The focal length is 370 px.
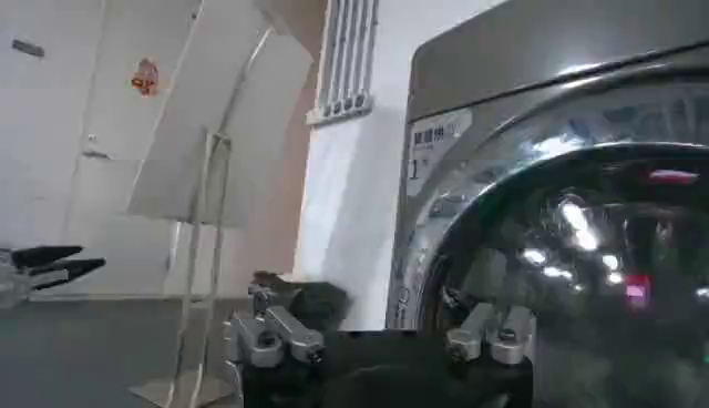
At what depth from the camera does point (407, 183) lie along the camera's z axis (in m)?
0.632

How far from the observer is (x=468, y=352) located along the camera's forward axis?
0.398 meters

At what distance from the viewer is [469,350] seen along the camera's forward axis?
398mm
